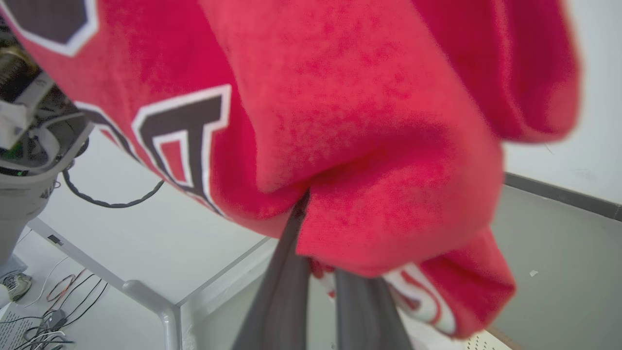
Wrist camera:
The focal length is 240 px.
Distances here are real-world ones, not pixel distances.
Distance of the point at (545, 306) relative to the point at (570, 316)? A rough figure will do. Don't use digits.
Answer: forty-one millimetres
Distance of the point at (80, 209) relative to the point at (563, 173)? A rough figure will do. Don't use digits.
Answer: one thousand eighty-five millimetres
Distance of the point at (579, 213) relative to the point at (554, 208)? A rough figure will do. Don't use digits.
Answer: fifty-two millimetres
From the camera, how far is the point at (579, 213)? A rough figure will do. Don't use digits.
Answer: five hundred fifty-one millimetres
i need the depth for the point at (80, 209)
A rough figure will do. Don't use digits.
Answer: four hundred ninety-four millimetres
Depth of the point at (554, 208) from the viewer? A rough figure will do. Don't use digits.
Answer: five hundred ninety-nine millimetres
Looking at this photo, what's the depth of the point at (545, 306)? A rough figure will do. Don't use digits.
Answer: four hundred eighty-two millimetres
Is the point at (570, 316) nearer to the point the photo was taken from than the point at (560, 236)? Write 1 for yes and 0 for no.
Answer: 1
